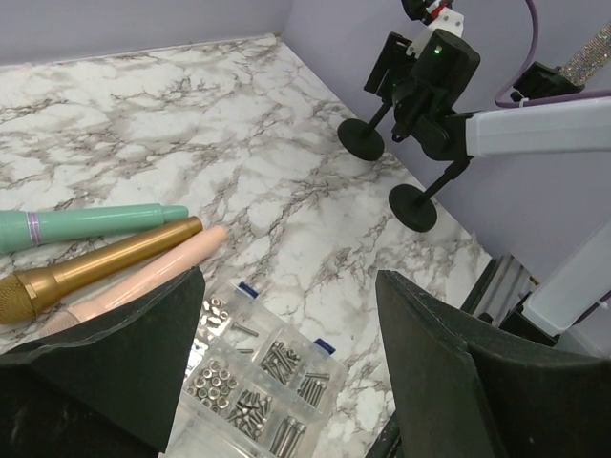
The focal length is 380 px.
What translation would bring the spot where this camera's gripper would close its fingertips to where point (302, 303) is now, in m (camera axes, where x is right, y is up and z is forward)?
(-0.002, -0.080, 0.376)

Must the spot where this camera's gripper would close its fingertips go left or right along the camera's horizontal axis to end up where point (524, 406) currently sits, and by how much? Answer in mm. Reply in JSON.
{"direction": "right", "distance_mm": 38}

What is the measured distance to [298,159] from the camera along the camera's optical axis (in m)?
0.683

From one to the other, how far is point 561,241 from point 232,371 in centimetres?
68.0

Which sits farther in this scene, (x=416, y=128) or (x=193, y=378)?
(x=416, y=128)

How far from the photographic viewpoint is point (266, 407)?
0.420 m

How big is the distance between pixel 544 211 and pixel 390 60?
43.1 cm

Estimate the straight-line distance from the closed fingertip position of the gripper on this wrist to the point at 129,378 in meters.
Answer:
0.074

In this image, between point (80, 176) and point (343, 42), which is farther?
point (343, 42)

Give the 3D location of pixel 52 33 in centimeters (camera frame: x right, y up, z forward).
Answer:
(-37.2, 29.1, 53.9)

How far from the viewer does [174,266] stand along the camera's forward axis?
1.455 ft

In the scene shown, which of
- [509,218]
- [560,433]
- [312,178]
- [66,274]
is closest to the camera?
[560,433]

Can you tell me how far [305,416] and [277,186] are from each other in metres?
0.352

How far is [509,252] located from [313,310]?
51.8 centimetres

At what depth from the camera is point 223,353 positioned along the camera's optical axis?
43.6 centimetres

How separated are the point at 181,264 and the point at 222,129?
11.30 inches

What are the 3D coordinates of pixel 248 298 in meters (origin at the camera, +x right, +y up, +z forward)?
(-0.073, -0.080, 0.461)

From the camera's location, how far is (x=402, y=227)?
2.331 feet

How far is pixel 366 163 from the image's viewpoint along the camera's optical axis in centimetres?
76.8

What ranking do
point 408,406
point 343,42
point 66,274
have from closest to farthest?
1. point 408,406
2. point 66,274
3. point 343,42

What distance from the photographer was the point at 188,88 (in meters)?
0.656

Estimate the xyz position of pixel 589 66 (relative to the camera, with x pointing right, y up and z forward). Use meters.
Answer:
(0.388, 0.231, 0.510)

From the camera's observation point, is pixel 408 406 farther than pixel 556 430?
Yes

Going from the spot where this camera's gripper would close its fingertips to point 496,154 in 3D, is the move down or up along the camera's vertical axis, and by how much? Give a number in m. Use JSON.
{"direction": "up", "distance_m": 0.117}

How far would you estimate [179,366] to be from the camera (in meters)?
0.121

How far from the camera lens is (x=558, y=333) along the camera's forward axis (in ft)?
1.578

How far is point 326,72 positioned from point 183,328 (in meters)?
0.873
